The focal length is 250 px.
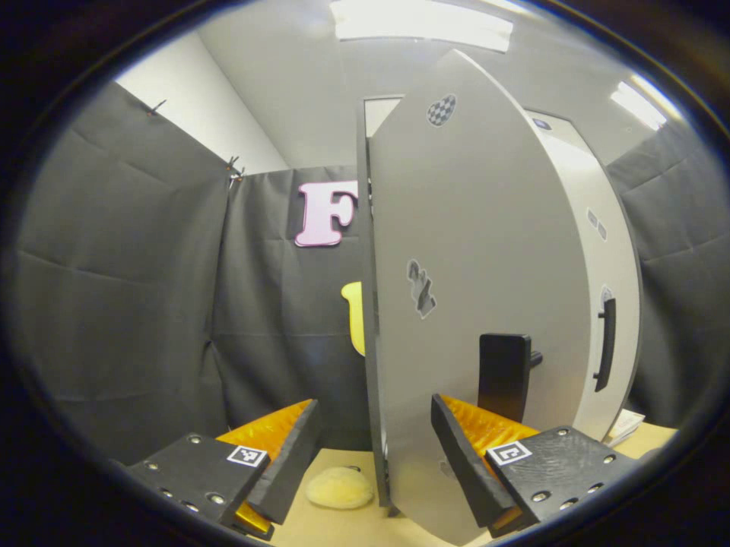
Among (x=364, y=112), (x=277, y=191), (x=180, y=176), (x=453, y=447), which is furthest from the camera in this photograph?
(x=277, y=191)

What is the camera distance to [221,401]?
657 mm

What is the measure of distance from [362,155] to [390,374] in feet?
1.210

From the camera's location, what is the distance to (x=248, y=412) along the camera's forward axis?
68.8 centimetres

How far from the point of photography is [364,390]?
74.0 centimetres

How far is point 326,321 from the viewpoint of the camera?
803 mm

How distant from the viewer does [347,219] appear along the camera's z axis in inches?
36.90

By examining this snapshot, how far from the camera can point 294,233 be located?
91.7 cm

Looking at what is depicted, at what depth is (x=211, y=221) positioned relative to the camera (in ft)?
2.807

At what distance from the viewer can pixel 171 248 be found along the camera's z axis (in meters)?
0.634

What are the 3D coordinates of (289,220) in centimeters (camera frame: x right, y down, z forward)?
(-31.0, -24.5, 93.9)

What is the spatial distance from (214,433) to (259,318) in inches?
21.41

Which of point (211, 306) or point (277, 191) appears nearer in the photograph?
point (211, 306)

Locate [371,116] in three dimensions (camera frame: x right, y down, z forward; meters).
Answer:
(0.008, -0.339, 0.372)

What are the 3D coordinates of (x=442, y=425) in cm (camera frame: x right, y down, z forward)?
(4.1, 9.5, 10.4)

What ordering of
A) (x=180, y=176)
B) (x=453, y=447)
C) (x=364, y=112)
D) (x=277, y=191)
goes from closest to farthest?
(x=453, y=447)
(x=364, y=112)
(x=180, y=176)
(x=277, y=191)

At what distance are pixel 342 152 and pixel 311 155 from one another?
0.407 meters

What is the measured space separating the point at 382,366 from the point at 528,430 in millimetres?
231

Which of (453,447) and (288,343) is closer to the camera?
(453,447)

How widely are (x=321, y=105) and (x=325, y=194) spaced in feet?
5.633

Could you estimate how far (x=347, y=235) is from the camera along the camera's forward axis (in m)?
0.911

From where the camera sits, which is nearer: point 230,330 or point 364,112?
point 364,112

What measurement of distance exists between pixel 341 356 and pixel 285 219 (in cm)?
64.1
